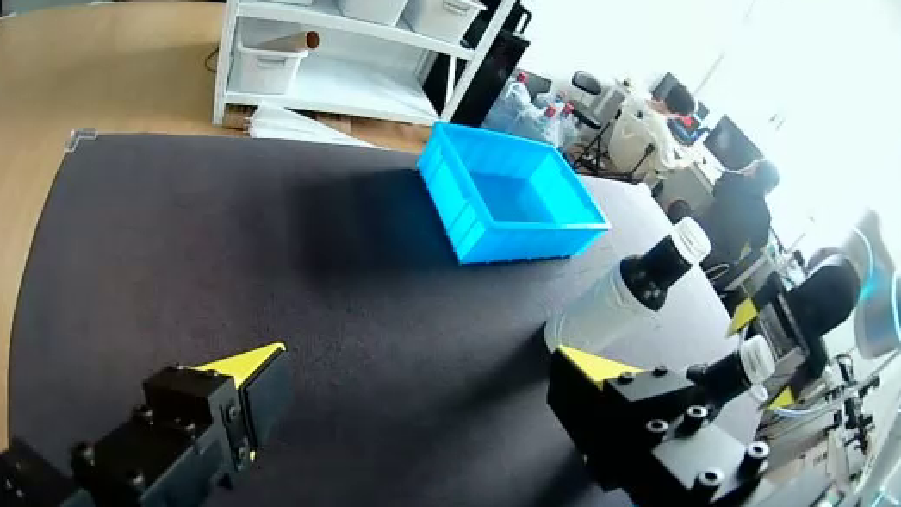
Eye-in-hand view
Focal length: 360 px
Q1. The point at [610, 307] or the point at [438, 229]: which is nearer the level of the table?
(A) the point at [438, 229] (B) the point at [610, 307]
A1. (A) the point at [438, 229]

